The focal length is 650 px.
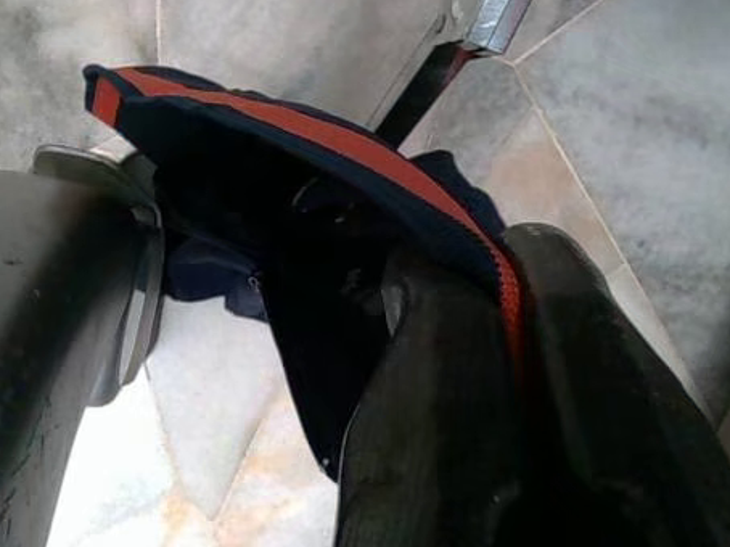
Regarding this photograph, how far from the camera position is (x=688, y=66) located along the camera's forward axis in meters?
0.61

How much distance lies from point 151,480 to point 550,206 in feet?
1.48

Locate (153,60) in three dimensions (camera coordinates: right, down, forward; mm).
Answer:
(-165, -167, 501)

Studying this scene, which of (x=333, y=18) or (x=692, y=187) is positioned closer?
(x=333, y=18)

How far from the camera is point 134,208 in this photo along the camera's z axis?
23.9 centimetres

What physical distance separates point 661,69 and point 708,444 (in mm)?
636

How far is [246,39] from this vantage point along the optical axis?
1.668 feet

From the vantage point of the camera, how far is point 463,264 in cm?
7.8

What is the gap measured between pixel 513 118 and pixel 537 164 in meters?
0.05

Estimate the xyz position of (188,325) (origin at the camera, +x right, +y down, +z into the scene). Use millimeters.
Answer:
(-152, 44, 573)

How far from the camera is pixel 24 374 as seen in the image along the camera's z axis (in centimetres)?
12.9

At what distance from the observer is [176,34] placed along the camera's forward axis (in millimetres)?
498

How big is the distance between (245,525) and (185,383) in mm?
160

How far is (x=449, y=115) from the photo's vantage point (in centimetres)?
56.7

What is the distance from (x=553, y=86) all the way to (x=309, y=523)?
0.48 meters

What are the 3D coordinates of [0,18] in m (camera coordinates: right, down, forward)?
(-0.268, -0.188, 0.474)

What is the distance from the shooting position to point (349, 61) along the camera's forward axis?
529mm

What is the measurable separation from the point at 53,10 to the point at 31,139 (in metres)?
0.10

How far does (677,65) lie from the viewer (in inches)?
23.86

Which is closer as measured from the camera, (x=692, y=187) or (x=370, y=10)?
(x=370, y=10)
